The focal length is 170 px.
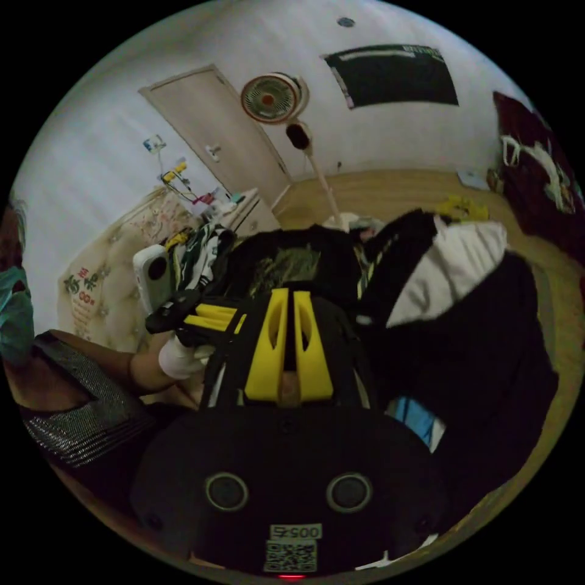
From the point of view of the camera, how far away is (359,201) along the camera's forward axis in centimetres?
187.3

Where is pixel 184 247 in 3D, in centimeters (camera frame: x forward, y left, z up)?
(122.8, 90.7, 42.0)

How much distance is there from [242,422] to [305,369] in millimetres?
33

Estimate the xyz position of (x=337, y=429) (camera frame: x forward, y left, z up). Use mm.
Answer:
(44, -14, -41)

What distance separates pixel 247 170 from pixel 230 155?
373 millimetres

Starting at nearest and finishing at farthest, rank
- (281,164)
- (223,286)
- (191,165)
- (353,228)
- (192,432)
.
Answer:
1. (192,432)
2. (353,228)
3. (223,286)
4. (191,165)
5. (281,164)

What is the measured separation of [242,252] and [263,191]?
2046 millimetres

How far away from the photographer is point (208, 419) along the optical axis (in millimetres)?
45

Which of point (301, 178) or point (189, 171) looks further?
point (301, 178)

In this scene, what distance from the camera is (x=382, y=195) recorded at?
1740 mm

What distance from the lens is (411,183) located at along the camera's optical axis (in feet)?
5.387

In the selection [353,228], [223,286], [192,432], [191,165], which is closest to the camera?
[192,432]

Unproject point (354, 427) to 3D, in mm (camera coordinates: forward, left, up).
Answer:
(44, -20, -42)

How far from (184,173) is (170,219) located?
670 mm

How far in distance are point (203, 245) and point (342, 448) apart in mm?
1482

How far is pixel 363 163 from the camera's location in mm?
2125

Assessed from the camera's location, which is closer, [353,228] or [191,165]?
[353,228]

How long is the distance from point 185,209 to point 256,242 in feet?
4.124

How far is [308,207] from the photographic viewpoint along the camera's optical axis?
2.263 metres

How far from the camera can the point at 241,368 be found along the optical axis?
68mm

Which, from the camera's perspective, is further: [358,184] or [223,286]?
[358,184]

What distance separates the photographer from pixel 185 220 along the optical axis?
1.612 meters

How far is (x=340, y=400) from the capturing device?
5.8 cm
